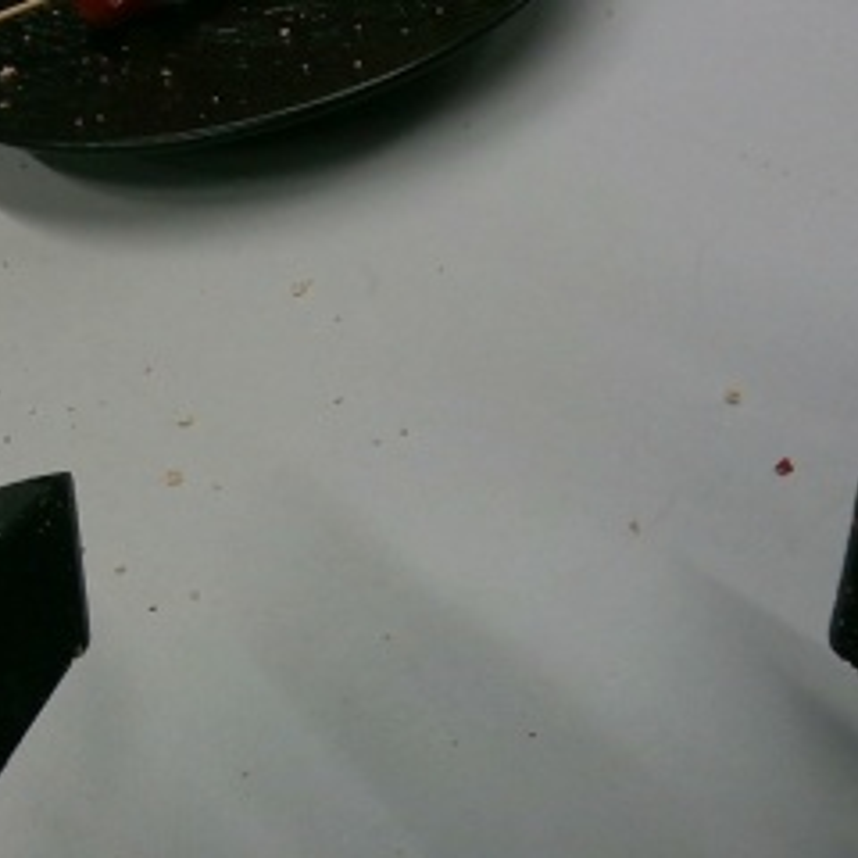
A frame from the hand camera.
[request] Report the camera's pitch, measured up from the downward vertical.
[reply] 36°
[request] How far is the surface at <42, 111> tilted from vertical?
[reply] 73°
